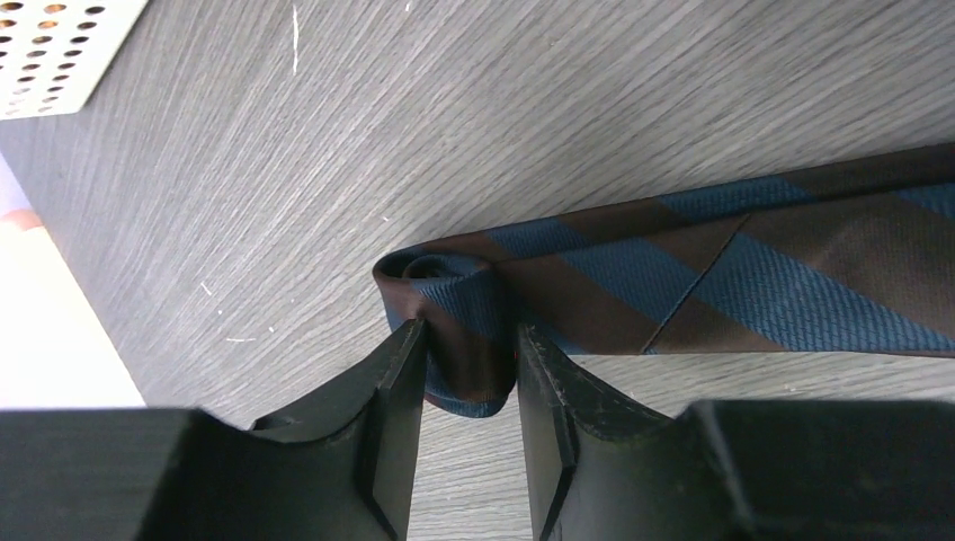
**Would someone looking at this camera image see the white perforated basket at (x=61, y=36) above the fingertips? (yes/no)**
Yes

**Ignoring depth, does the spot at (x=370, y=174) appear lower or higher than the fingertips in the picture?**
Higher

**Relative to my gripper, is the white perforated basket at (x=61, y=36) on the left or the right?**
Left

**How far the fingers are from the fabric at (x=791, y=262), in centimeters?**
Roughly 8.7 cm

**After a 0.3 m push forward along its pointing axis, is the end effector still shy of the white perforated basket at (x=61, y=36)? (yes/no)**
No

